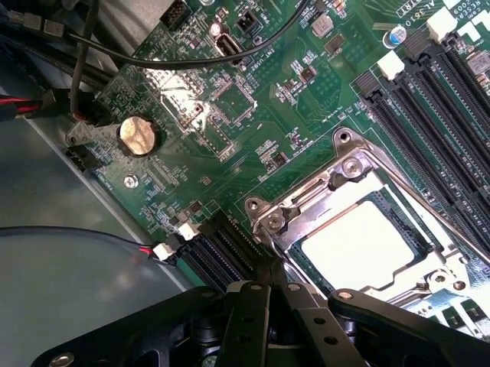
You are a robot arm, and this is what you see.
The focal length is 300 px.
To fit around the coin battery, the fingers should spread 2.1 cm.
The coin battery is at a depth of 15.6 cm.
The cpu is roughly 4.3 cm across.
The metal-framed socket at pixel (x=344, y=164) lies at a distance from the cpu at pixel (x=356, y=245) of about 4.1 cm.
